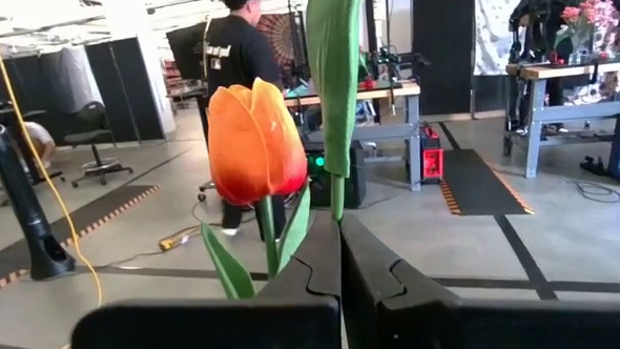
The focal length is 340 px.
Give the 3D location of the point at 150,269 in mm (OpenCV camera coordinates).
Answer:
(-1094, 654, 2305)

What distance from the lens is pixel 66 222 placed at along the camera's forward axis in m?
3.115

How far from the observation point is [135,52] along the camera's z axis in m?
5.060

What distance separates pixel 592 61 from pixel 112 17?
19.224 ft

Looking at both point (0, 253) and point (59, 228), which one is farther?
point (59, 228)

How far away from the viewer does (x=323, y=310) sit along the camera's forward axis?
36 millimetres

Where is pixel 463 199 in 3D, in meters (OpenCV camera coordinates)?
(1.211, 0.194, 2.677)

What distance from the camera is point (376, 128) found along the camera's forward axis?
285.8 centimetres

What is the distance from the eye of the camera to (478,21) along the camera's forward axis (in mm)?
4650

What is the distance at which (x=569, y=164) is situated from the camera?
119.65 inches

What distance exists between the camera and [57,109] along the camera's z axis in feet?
15.658

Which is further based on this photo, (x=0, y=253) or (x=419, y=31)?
(x=419, y=31)

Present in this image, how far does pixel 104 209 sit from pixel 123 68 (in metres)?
2.796

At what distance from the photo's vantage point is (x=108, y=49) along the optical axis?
504.1 centimetres

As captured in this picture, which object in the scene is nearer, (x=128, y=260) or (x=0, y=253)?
(x=128, y=260)

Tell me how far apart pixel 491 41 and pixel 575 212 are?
3.312m

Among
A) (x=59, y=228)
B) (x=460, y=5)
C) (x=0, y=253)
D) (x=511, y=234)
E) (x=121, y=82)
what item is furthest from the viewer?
(x=121, y=82)

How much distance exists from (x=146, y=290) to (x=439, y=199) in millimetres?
2216

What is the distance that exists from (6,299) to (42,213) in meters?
0.568

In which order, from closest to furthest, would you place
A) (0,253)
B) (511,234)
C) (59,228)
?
(511,234)
(0,253)
(59,228)

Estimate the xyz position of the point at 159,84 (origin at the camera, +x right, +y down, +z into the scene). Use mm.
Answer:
(-2444, -1456, 5426)

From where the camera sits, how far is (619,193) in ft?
7.991

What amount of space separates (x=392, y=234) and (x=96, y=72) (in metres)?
5.228
